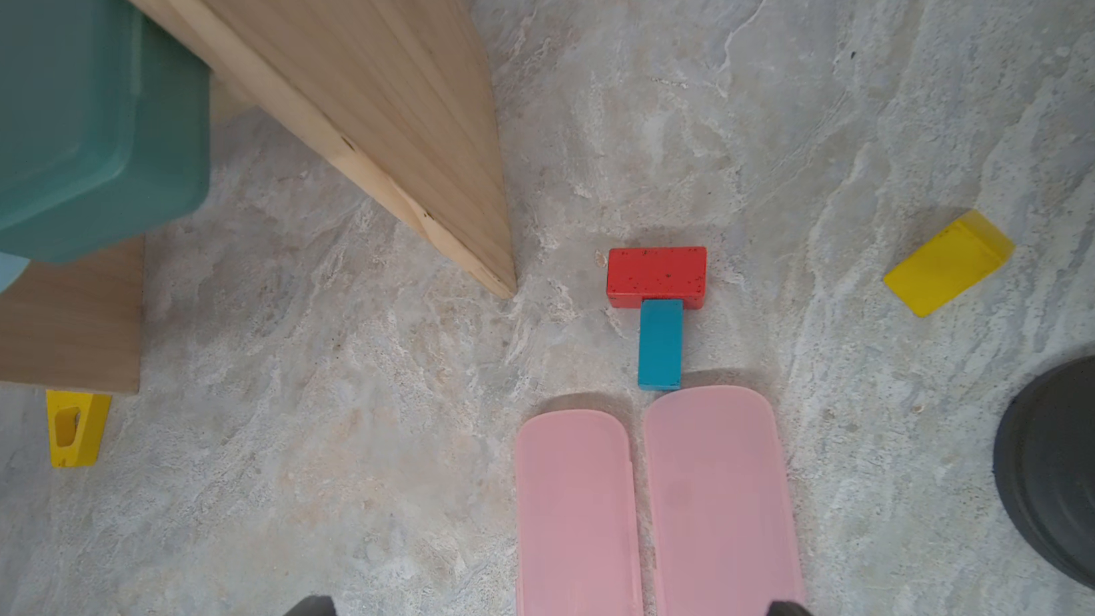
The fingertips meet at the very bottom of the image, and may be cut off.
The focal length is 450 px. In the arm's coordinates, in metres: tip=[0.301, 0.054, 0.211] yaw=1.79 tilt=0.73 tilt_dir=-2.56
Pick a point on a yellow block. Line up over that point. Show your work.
Yellow block: at (968, 249)
Spot straight below the gripper: (646, 512)
Offset right in the image ≈ 0.171 m
Offset up in the image ≈ 0.131 m
Image right, in the arm's axes = (cos(yaw), sin(yaw)) = (cos(1.79), sin(1.79)) = (-0.217, 0.976)
Image up, in the arm's axes = (-sin(yaw), cos(yaw)) = (-0.976, -0.217)
Move = offset right × image right + offset up × image up = 0.171 × (-0.217, 0.976) + 0.131 × (-0.976, -0.217) = (-0.165, 0.138) m
Target = tip + move = (0.301, 0.054) + (-0.165, 0.138) = (0.136, 0.192) m
Length of the move = √((-0.165)² + 0.138²) = 0.215 m
Lined up before moving (within 0.02 m)? 0.215 ≥ 0.02, so no
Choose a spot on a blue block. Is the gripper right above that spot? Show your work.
Blue block: at (662, 313)
Spot straight below the gripper: (646, 512)
Offset right in the image ≈ 0.016 m
Offset up in the image ≈ 0.112 m
Image right, in the arm's axes = (cos(yaw), sin(yaw)) = (cos(1.79), sin(1.79)) = (-0.217, 0.976)
Image up, in the arm's axes = (-sin(yaw), cos(yaw)) = (-0.976, -0.217)
Move = offset right × image right + offset up × image up = 0.016 × (-0.217, 0.976) + 0.112 × (-0.976, -0.217) = (-0.113, -0.009) m
Target = tip + move = (0.301, 0.054) + (-0.113, -0.009) = (0.188, 0.045) m
Length of the move = √((-0.113)² + (-0.009)²) = 0.113 m
Lined up (within 0.02 m)? 0.113 ≥ 0.02, so no
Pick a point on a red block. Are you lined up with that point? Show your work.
Red block: at (648, 274)
Spot straight below the gripper: (646, 512)
Offset right in the image ≈ 0.009 m
Offset up in the image ≈ 0.133 m
Image right, in the arm's axes = (cos(yaw), sin(yaw)) = (cos(1.79), sin(1.79)) = (-0.217, 0.976)
Image up, in the arm's axes = (-sin(yaw), cos(yaw)) = (-0.976, -0.217)
Move = offset right × image right + offset up × image up = 0.009 × (-0.217, 0.976) + 0.133 × (-0.976, -0.217) = (-0.132, -0.020) m
Target = tip + move = (0.301, 0.054) + (-0.132, -0.020) = (0.169, 0.034) m
Length of the move = √((-0.132)² + (-0.020)²) = 0.134 m
Lined up (within 0.02 m)? 0.134 ≥ 0.02, so no
